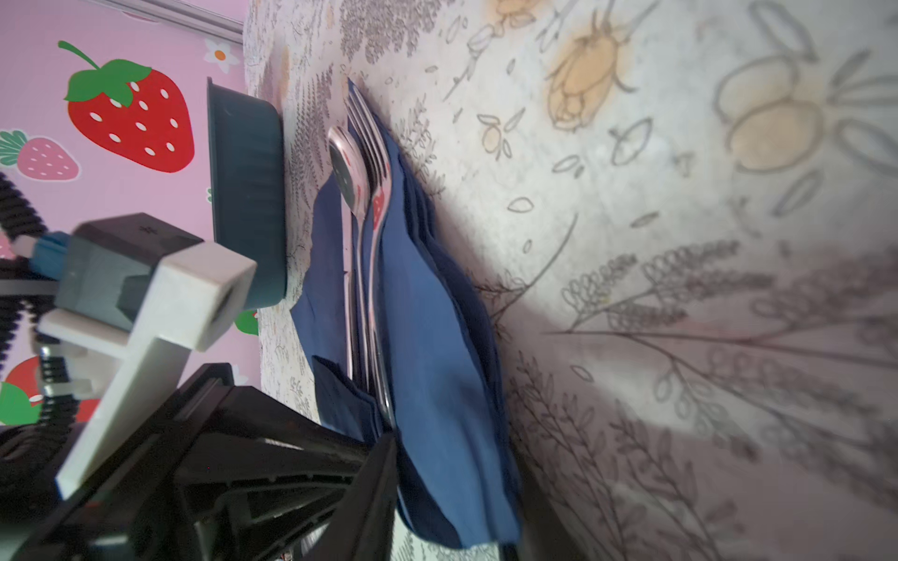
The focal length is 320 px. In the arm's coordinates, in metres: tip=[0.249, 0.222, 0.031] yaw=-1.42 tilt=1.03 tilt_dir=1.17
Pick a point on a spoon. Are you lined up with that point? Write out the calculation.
Spoon: at (351, 174)
Spot straight below the gripper: (487, 433)
Error right in the image: about -0.081 m
Error up in the image: about 0.098 m
Image right, in the arm's axes = (cos(yaw), sin(yaw)) = (cos(-1.42), sin(-1.42)) = (0.150, -0.989)
Image up, in the arm's axes = (-sin(yaw), cos(yaw)) = (0.989, 0.150)
Move = error right * image right + error up * image up = -0.081 * (0.150, -0.989) + 0.098 * (0.989, 0.150) = (0.085, 0.095) m
Target = tip + move = (0.249, 0.222) + (0.085, 0.095) = (0.334, 0.317) m
Distance to move = sqrt(0.085^2 + 0.095^2) = 0.127 m
Lined up (within 0.02 m)? 0.127 >= 0.02, so no
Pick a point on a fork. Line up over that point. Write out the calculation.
Fork: at (375, 154)
Spot straight below the gripper: (487, 433)
Error right in the image: about -0.063 m
Error up in the image: about 0.104 m
Image right, in the arm's axes = (cos(yaw), sin(yaw)) = (cos(-1.42), sin(-1.42)) = (0.150, -0.989)
Image up, in the arm's axes = (-sin(yaw), cos(yaw)) = (0.989, 0.150)
Move = error right * image right + error up * image up = -0.063 * (0.150, -0.989) + 0.104 * (0.989, 0.150) = (0.093, 0.078) m
Target = tip + move = (0.249, 0.222) + (0.093, 0.078) = (0.342, 0.300) m
Distance to move = sqrt(0.093^2 + 0.078^2) = 0.121 m
Already lined up (within 0.02 m)? 0.121 >= 0.02, so no
